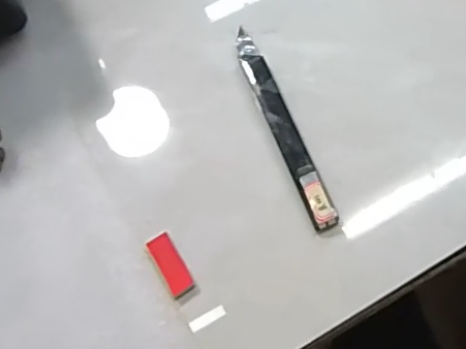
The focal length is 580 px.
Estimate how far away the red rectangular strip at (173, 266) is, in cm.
31.8
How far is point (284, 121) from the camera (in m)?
0.348
